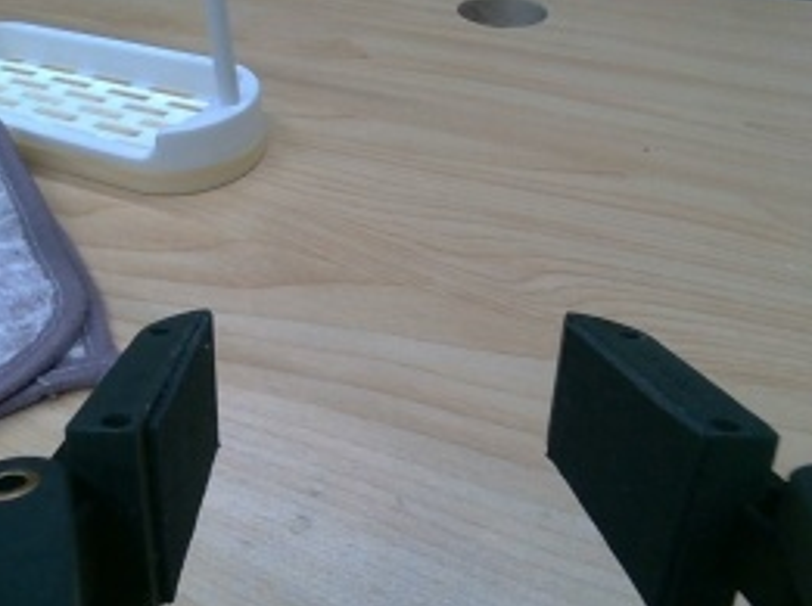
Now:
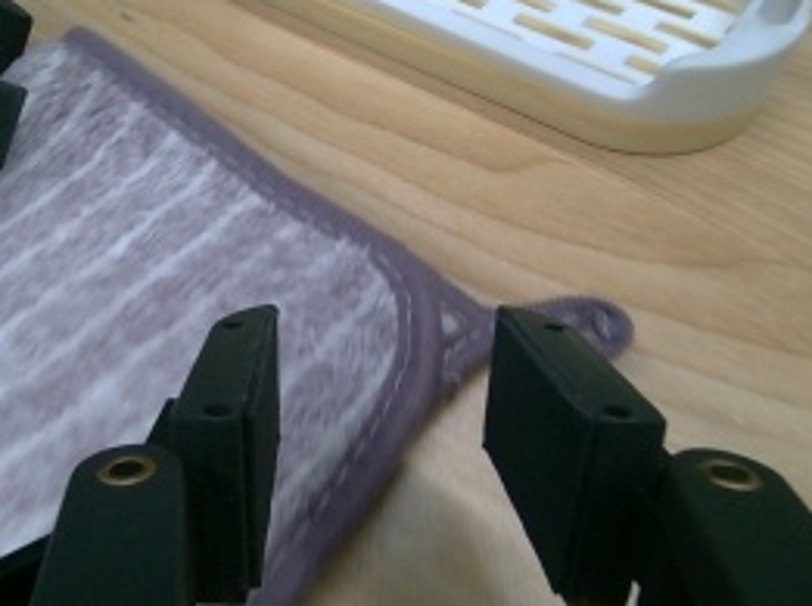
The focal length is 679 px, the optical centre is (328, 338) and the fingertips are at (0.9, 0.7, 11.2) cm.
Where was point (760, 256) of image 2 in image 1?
[233, 239]
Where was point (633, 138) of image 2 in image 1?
[159, 183]
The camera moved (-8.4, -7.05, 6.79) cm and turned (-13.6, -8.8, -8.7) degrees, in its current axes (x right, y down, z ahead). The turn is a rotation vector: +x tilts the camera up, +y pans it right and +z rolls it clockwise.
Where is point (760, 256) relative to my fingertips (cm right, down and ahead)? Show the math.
In image 1: (233, 239)
Lens distortion: small
Without the rotation = (233, 239) rotated by (13.6, 8.8, 8.7) degrees = (365, 61)
Parallax in x = 365 - 760 = -395 px
Pixels from centre = 365 - 328 = 37 px
Depth = (focal length * move right - pixels from centre * move ahead) / parallax = (679 * (-8.4) - 37 * 6.79) / (-395) = (-5703.6 - 251.23) / (-395) = -5954.83 / (-395) = 15.1 cm
Right of the camera = (x - centre x) * depth / focal length = (760 - 328) * 15.1 / 679 = 9.6 cm
Down from the camera = (y - centre y) * depth / focal length = (256 - 338) * 15.1 / 679 = -1.8 cm
From the fingertips = (right, down, depth) - fingertips = (9.6, -1.8, 15.1) - (0.9, 0.7, 11.2) = (8.7, -2.5, 3.9) cm
If I closed now, would that point be between the fingertips? no
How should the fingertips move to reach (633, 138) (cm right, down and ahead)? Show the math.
In image 1: (159, 183)
Lens distortion: small
Without the rotation = (159, 183) rotated by (13.6, 8.8, 8.7) degrees = (296, -12)
Parallax in x = 296 - 633 = -337 px
Pixels from centre = 296 - 328 = -32 px
Depth = (focal length * move right - pixels from centre * move ahead) / parallax = (679 * (-8.4) - (-32) * 6.79) / (-337) = (-5703.6 - (-217.28)) / (-337) = -5486.32 / (-337) = 16.3 cm
Right of the camera = (x - centre x) * depth / focal length = (633 - 328) * 16.3 / 679 = 7.3 cm
Down from the camera = (y - centre y) * depth / focal length = (138 - 338) * 16.3 / 679 = -4.8 cm
From the fingertips = (right, down, depth) - fingertips = (7.3, -4.8, 16.3) - (0.9, 0.7, 11.2) = (6.4, -5.5, 5.1) cm
If I closed now, would that point be between the fingertips? no
